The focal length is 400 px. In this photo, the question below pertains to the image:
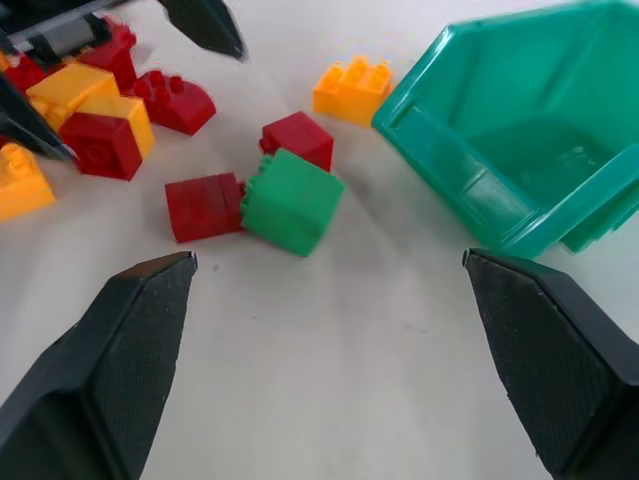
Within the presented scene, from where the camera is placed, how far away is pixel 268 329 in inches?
6.88

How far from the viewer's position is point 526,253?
0.16 metres

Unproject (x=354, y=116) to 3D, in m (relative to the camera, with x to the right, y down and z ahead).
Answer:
(0.028, -0.083, 0.265)

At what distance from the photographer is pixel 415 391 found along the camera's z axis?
0.521ft

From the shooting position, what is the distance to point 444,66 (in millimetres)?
198

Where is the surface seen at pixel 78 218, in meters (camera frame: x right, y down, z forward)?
(-0.124, -0.011, 0.206)

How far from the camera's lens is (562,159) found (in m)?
0.25

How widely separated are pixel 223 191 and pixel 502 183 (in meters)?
0.13

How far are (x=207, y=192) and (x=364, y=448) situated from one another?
13.9cm

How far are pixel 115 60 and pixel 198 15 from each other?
0.442 feet

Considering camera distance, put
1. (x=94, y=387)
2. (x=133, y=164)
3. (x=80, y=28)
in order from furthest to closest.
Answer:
(x=133, y=164) → (x=80, y=28) → (x=94, y=387)

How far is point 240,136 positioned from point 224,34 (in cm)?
9.7

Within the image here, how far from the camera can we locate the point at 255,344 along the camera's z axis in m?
0.17

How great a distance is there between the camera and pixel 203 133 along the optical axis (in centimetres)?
25.7

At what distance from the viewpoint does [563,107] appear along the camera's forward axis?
0.27 m

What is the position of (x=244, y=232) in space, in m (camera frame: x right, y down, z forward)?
(-0.037, -0.004, 0.207)

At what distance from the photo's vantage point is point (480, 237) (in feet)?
0.59

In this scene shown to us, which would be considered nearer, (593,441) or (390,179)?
(593,441)

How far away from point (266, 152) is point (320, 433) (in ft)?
0.49

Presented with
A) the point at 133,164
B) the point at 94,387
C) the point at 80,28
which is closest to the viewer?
the point at 94,387

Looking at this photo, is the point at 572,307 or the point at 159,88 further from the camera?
the point at 159,88

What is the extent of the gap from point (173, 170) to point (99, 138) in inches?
1.70

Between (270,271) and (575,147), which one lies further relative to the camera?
(575,147)
